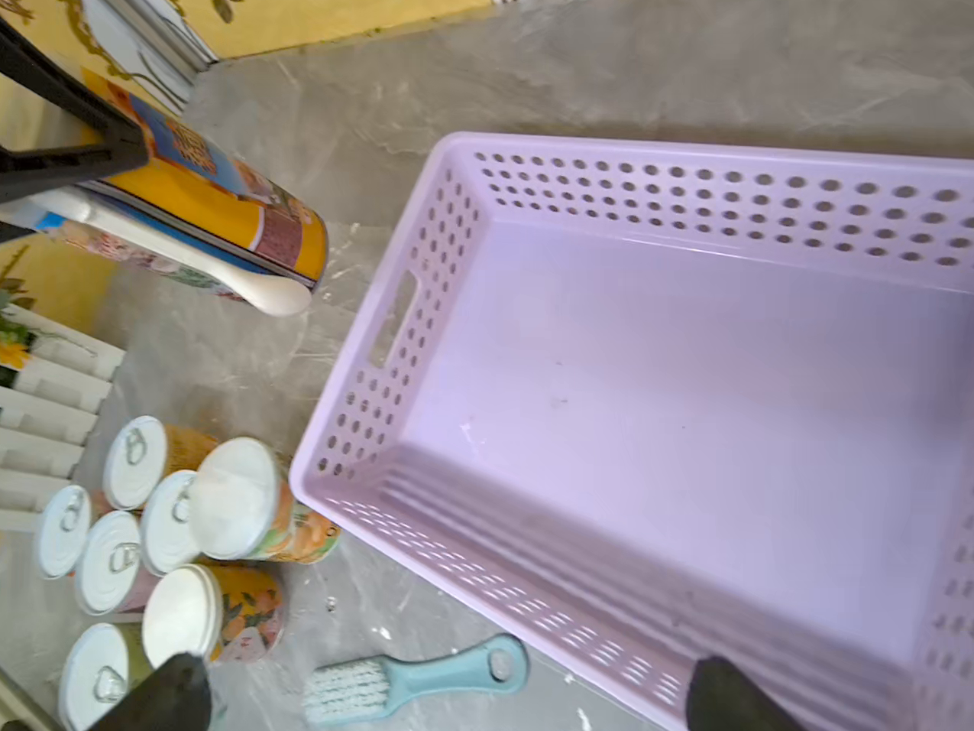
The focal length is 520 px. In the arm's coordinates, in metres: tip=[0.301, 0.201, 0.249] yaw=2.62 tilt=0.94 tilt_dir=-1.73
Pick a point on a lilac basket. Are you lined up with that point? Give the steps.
Lilac basket: pixel (725, 397)
Going straight down, the gripper lands at: (613, 642)
Error right in the picture ≈ 0.076 m
Error up in the picture ≈ 0.127 m
Picture right, in the arm's axes = (cos(yaw), sin(yaw)) = (cos(2.62), sin(2.62)) = (-0.867, 0.498)
Picture up, in the arm's axes = (-sin(yaw), cos(yaw)) = (-0.498, -0.867)
Move = error right · picture right + error up · picture up = 0.076 · (-0.867, 0.498) + 0.127 · (-0.498, -0.867) = (-0.129, -0.072) m
Goal = tip + move = (0.301, 0.201) + (-0.129, -0.072) = (0.172, 0.129) m
Length of the move = √((-0.129)² + (-0.072)²) = 0.148 m
Lined up (within 0.02 m)? 0.148 ≥ 0.02, so no
